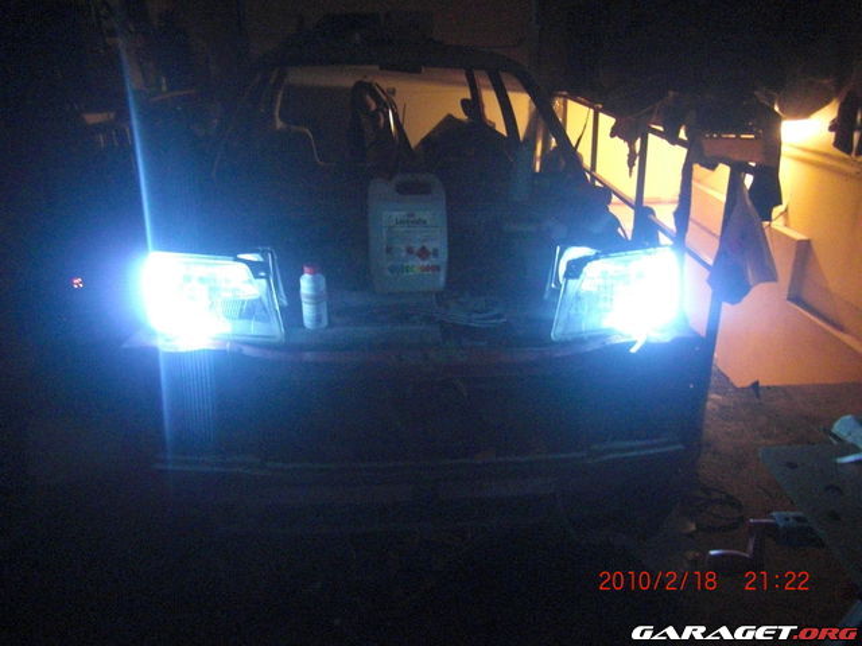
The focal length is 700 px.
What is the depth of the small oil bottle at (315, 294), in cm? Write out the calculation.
Edges: (311, 265), (316, 329)
Physical size ≈ 15.2 cm
Size in the image = √((316 − 311)² + (329 − 265)²) = 64 px
Depth = focal length × physical size / size in the image = 700 × 15.2 / 64 = 166.2 cm
